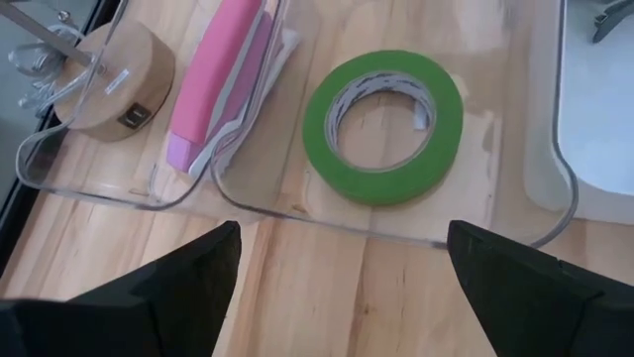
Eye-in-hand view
The surface at (x=364, y=66) and the surface at (x=143, y=286) are 23 cm apart.
Seen from the camera, the surface at (x=202, y=211) lies at a depth of 28 cm.
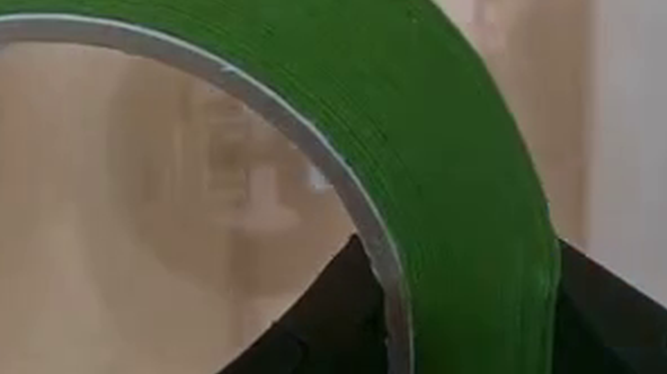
The surface at (x=12, y=294) and the surface at (x=104, y=116) are 5 cm apart.
Seen from the camera, the surface at (x=217, y=334) lies at a depth of 20 cm.
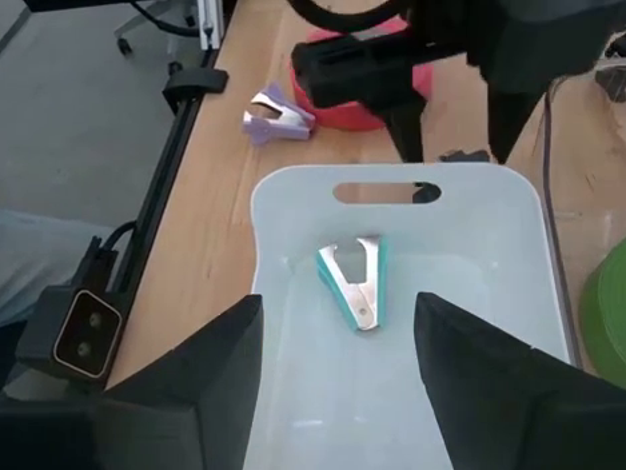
The surface at (x=22, y=180) and the surface at (x=542, y=184) are 167 cm apart.
Seen from the camera, the surface at (x=446, y=40) lies at a depth of 21 cm.
